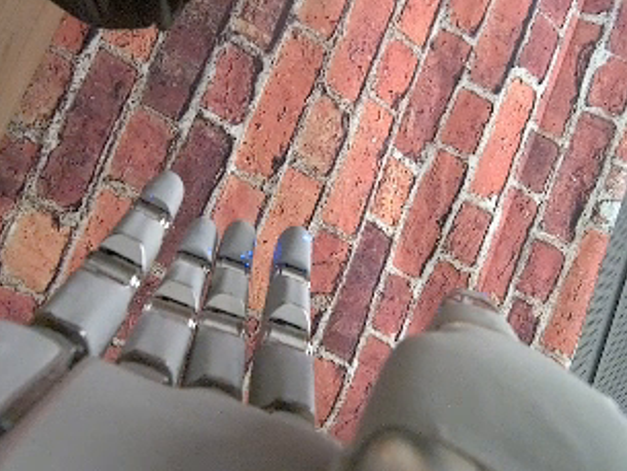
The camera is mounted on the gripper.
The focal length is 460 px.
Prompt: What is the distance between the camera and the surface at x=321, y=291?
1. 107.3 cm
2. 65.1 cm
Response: 2. 65.1 cm

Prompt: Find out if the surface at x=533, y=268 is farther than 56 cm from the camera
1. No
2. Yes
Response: 2. Yes

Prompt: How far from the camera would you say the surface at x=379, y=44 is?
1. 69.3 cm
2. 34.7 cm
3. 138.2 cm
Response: 1. 69.3 cm

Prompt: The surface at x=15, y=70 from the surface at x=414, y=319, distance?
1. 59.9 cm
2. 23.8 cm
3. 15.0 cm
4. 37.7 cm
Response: 1. 59.9 cm

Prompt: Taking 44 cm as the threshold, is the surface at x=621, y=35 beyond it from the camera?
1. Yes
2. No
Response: 1. Yes

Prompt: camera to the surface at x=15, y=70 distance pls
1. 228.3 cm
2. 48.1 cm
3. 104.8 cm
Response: 2. 48.1 cm

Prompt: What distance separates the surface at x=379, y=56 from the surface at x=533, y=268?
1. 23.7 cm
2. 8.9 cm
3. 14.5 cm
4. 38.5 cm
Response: 4. 38.5 cm

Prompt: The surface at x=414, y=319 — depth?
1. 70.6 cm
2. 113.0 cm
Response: 1. 70.6 cm

